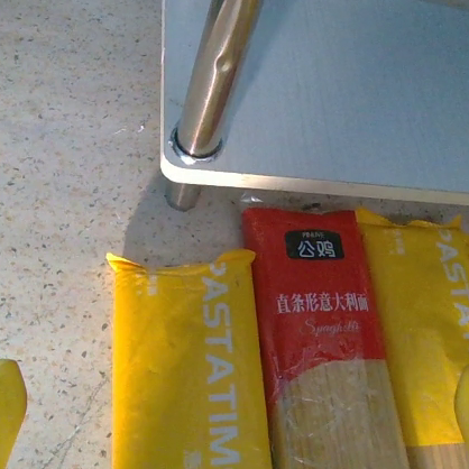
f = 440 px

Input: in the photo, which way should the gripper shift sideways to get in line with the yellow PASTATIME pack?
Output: right
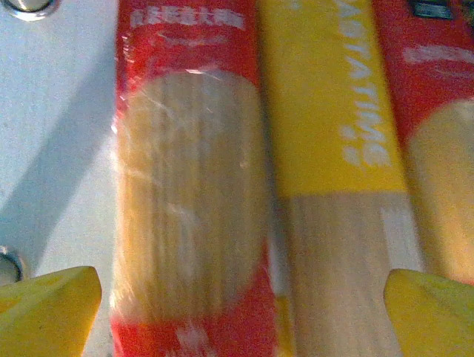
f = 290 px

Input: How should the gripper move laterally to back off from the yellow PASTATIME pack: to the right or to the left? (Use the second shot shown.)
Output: left
